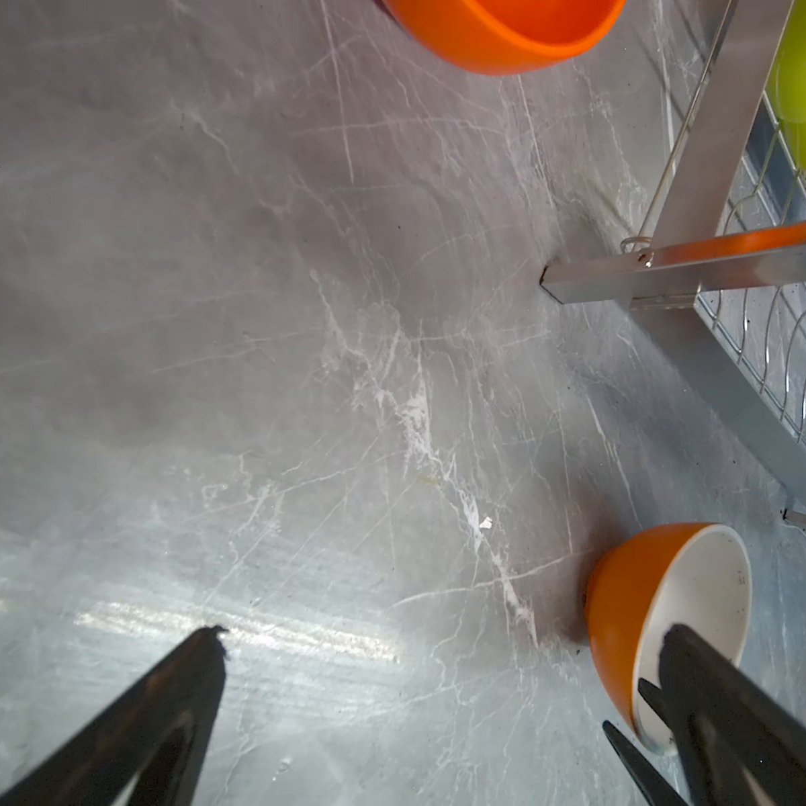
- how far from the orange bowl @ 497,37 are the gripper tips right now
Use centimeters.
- 15.6 cm.
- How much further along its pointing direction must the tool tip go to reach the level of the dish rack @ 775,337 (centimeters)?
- 30.4 cm.
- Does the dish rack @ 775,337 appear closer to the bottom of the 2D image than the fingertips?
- No.
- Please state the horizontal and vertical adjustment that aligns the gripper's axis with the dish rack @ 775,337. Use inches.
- Right: 11.2 in and down: 1.8 in.
